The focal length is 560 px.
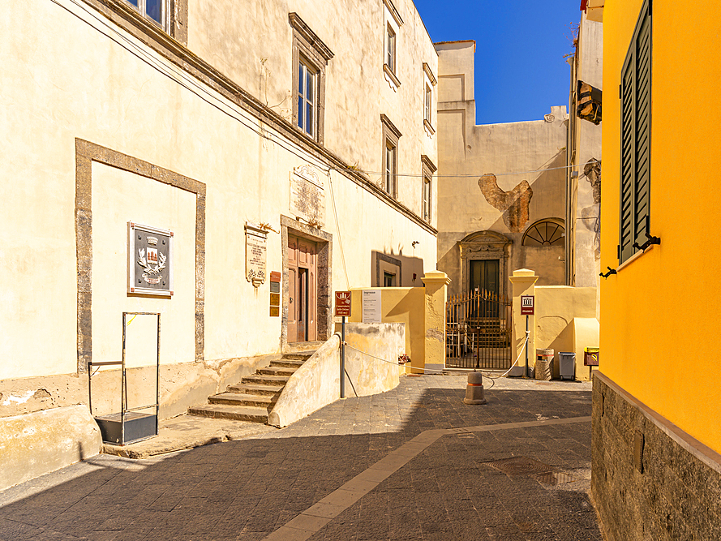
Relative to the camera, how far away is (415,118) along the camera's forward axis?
2138cm

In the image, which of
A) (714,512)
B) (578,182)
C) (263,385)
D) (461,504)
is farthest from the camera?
(578,182)

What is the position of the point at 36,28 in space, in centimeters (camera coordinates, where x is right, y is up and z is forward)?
(-360, 268, 629)

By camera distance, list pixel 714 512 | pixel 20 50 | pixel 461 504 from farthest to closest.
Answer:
1. pixel 20 50
2. pixel 461 504
3. pixel 714 512

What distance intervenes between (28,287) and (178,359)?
9.02 ft

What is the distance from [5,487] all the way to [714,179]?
5966 millimetres

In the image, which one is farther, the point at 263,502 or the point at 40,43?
the point at 40,43

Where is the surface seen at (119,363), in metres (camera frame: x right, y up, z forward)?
(-3.10, -1.20, 7.28)

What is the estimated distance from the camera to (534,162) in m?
23.2

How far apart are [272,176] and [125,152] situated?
149 inches

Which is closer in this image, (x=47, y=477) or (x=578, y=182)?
(x=47, y=477)

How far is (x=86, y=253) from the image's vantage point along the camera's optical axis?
6778 millimetres

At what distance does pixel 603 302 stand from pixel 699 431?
326 centimetres

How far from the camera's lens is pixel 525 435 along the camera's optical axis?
7.58 m

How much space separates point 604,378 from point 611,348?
249 millimetres

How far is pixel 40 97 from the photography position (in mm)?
6297

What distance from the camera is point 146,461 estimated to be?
20.1ft

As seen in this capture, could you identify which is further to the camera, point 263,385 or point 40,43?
point 263,385

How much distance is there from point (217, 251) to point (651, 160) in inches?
300

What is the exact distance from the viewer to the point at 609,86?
4881 millimetres

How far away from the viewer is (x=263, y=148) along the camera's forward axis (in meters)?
10.8

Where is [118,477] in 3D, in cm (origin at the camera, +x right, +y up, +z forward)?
(-238, -204, 556)

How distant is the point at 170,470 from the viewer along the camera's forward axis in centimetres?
583
